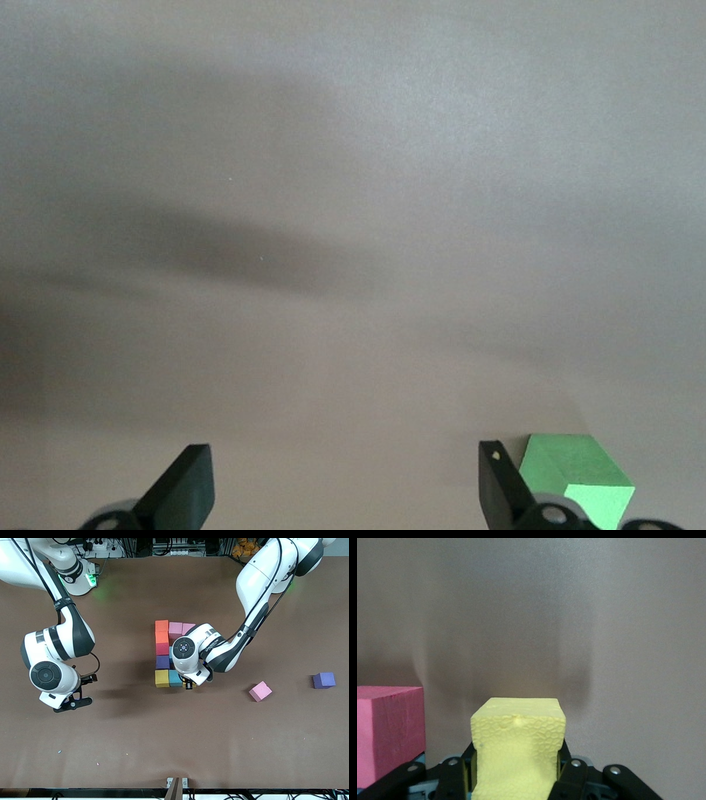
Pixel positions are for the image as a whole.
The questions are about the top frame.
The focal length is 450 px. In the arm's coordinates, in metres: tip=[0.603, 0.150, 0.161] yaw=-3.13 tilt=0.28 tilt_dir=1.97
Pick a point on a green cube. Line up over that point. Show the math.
Green cube: pixel (581, 478)
Going straight down, the gripper lands at: (333, 282)
Offset right in the picture: about 0.185 m
Offset up in the picture: about -0.156 m
Picture right, in the arm's axes = (cos(yaw), sin(yaw)) = (cos(-3.13), sin(-3.13)) = (-1.000, -0.012)
Picture up, in the arm's axes = (-sin(yaw), cos(yaw)) = (0.012, -1.000)
Move = offset right * picture right + offset up * picture up = 0.185 * (-1.000, -0.012) + (-0.156) * (0.012, -1.000) = (-0.187, 0.154) m
New position = tip + move = (0.603, 0.150) + (-0.187, 0.154) = (0.416, 0.304) m
Length of the move = sqrt((-0.187)^2 + 0.154^2) = 0.242 m
Lined up already (within 0.02 m)? 0.242 >= 0.02, so no
